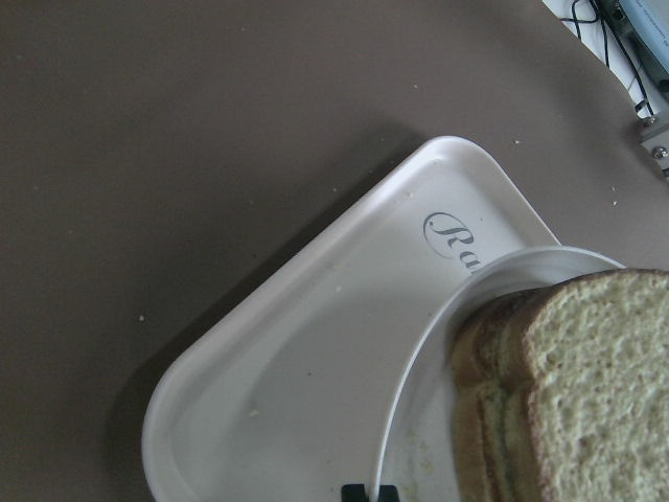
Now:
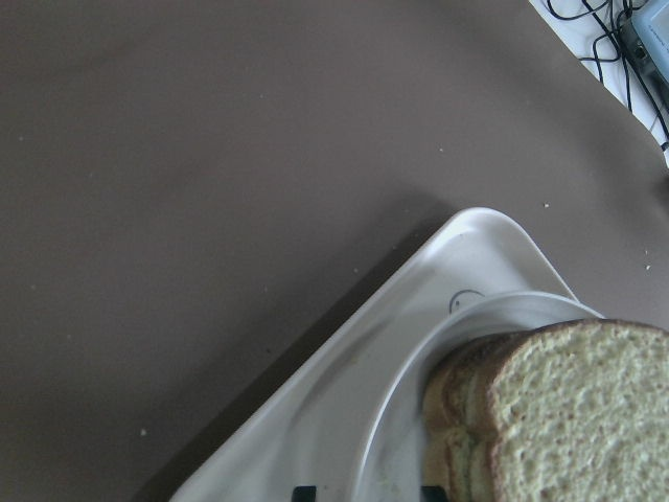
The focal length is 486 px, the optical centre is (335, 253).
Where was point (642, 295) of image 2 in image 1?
[609, 228]
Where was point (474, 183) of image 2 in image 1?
[447, 118]
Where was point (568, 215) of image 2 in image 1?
[538, 152]
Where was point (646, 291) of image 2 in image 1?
[613, 224]
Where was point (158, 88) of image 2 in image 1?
out of view
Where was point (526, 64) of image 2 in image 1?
[498, 12]
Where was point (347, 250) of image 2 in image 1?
[326, 171]
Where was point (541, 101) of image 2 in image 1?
[513, 47]
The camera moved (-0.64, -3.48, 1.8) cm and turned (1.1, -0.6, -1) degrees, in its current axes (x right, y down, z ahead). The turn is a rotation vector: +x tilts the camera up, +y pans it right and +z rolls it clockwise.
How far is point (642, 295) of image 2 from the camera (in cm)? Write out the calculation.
Same point in image 1: (609, 228)
Lens distortion: small
With the camera's turn undone = (609, 228) rotated by (-1.1, 0.6, 1) degrees = (616, 242)
Shift in y = 242 - 295 = -53 px
Pixels from centre = 242 - 253 = -11 px
Depth = (focal length · move down - pixels from centre · move ahead) / shift = (486 · (-3.48) - (-11) · 1.8) / (-53) = (-1691.28 - (-19.8)) / (-53) = -1671.48 / (-53) = 31.5 cm
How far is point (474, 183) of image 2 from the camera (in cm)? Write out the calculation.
Same point in image 1: (447, 118)
Lens distortion: small
With the camera's turn undone = (447, 118) rotated by (-1.1, 0.6, 1) degrees = (454, 130)
Shift in y = 130 - 183 = -53 px
Pixels from centre = 130 - 253 = -123 px
Depth = (focal length · move down - pixels from centre · move ahead) / shift = (486 · (-3.48) - (-123) · 1.8) / (-53) = (-1691.28 - (-221.4)) / (-53) = -1469.88 / (-53) = 27.7 cm
